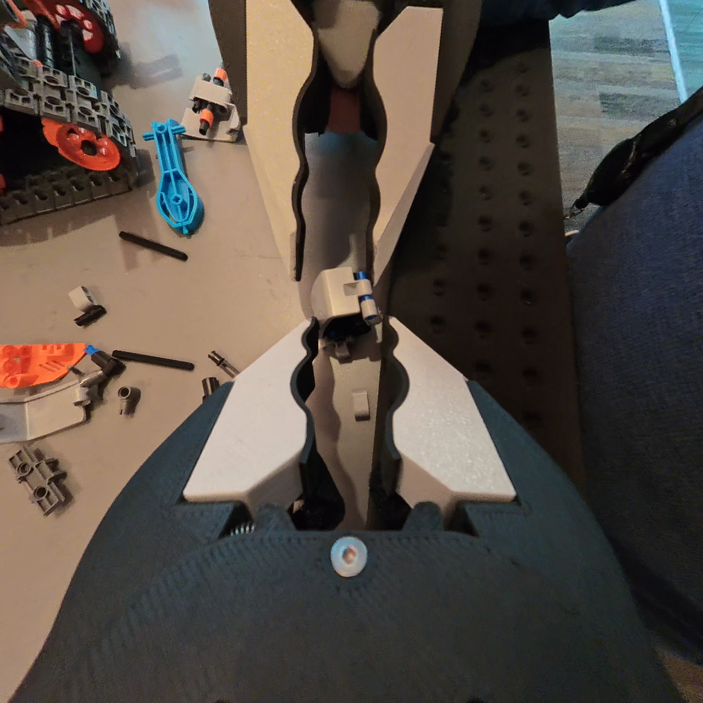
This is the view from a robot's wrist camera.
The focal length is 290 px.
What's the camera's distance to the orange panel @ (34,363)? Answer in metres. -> 0.170 m
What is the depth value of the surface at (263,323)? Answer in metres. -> 0.176 m
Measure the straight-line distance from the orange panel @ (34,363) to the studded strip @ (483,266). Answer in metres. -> 0.259 m
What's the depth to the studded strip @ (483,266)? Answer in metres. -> 0.160 m
